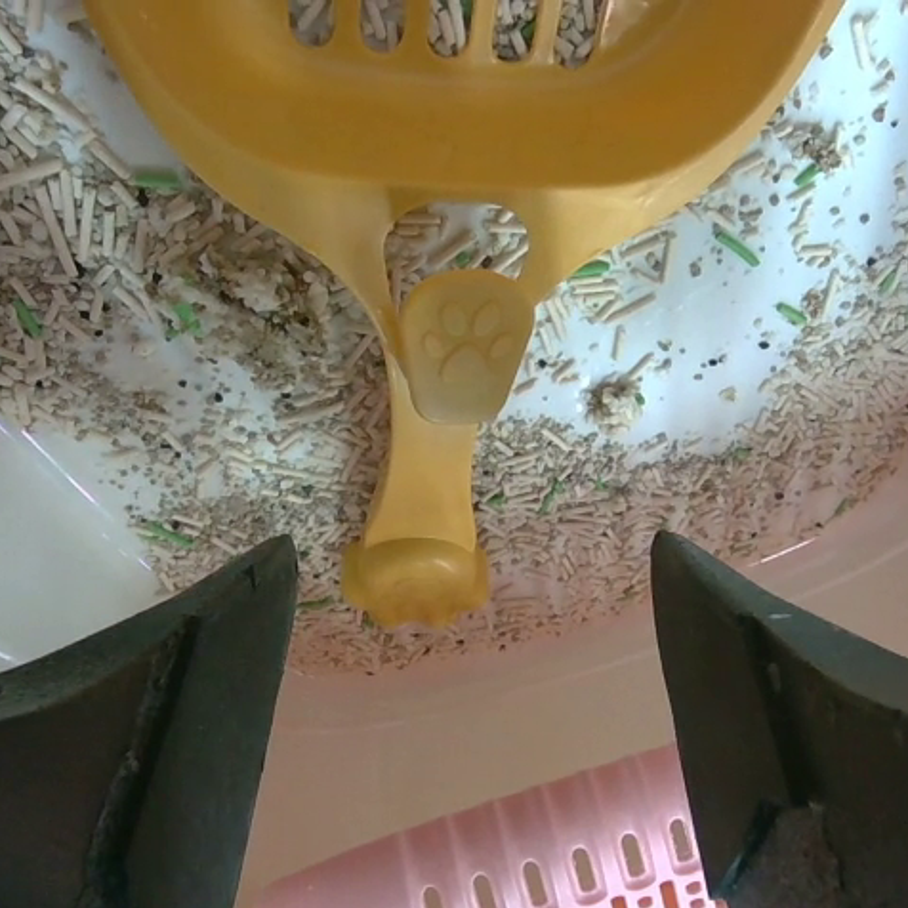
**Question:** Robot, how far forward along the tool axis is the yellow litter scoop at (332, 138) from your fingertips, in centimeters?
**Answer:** 2.8 centimeters

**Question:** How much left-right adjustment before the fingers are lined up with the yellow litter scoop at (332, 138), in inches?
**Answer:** left: 0.8 inches

